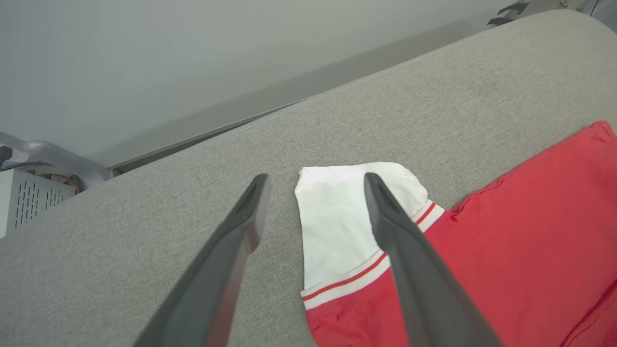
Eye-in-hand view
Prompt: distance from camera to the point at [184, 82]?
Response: I'd say 411 millimetres.

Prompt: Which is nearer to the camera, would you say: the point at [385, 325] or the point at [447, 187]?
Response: The point at [385, 325], I think.

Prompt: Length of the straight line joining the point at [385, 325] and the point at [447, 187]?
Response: I get 152 millimetres.

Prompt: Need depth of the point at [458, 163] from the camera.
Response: Roughly 265 millimetres.

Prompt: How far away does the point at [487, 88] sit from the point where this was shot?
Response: 318 millimetres from the camera.

